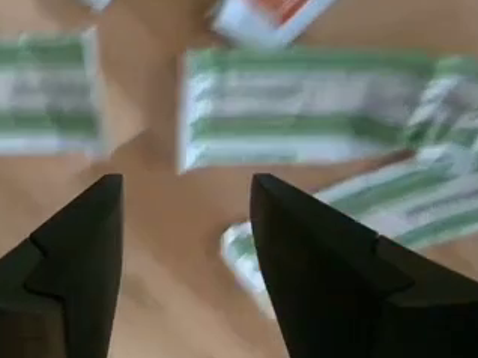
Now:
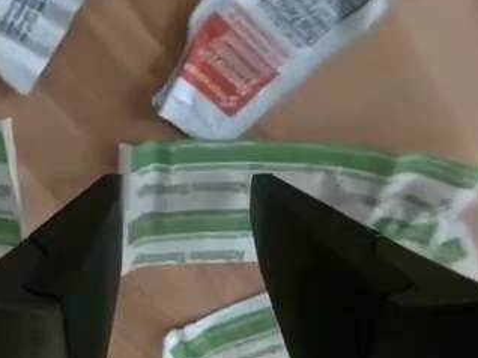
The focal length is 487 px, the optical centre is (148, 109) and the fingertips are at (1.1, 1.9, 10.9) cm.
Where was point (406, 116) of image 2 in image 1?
[446, 22]
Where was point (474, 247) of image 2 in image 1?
out of view
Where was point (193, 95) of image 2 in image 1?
[245, 6]
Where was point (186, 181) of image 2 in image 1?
[240, 87]
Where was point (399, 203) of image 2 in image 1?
[439, 107]
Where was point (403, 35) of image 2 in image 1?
out of view
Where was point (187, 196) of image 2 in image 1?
[240, 101]
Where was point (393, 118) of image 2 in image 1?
[432, 24]
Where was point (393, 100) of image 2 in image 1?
[432, 6]
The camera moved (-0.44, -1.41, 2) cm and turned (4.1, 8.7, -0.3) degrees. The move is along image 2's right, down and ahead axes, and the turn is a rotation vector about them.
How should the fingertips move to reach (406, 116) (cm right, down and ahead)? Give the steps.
Match in image 1: (446, 22)
Lens distortion: small
Corrected for the turn = (446, 22) rotated by (-4.1, -8.7, 0.3) degrees = (350, 64)
Disparity in x = 350 - 406 = -56 px
Pixels from centre = 350 - 148 = 202 px
Depth = (focal length · move right - pixels from centre · move ahead) / disparity = (487 · (-0.44) - 202 · 2) / (-56) = (-214.28 - 404) / (-56) = -618.28 / (-56) = 11.0 cm
Right of the camera = (x - centre x) · depth / focal length = (406 - 148) · 11.0 / 487 = 5.8 cm
Down from the camera = (y - centre y) · depth / focal length = (116 - 109) · 11.0 / 487 = 0.2 cm
From the fingertips = (right, down, depth) - fingertips = (5.8, 0.2, 11.0) - (1.1, 1.9, 10.9) = (4.7, -1.7, 0.1) cm
Between the fingers? maybe
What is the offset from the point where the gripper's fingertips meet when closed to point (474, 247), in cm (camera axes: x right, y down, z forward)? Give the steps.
Match in image 1: out of view, so can't triangulate
Depth by eye ≈ 12.8 cm
Right of the camera ≈ 8.7 cm
Down from the camera ≈ 3.7 cm
From the fingertips = (right, down, depth) - fingertips = (8.7, 3.7, 12.8) - (1.1, 1.9, 10.9) = (7.6, 1.8, 1.9) cm
Between the fingers? no
